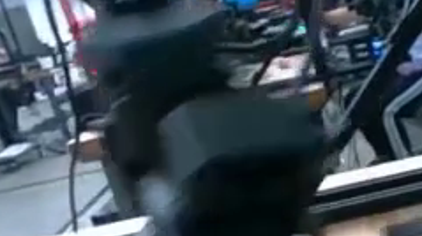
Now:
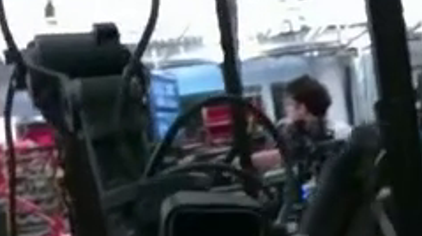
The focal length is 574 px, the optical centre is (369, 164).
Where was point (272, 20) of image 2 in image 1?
out of view
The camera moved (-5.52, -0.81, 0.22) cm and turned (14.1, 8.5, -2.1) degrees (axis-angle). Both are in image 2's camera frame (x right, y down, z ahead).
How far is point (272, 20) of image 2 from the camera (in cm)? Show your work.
Match in image 1: out of view, so can't triangulate
Estimated depth ≈ 467.6 cm
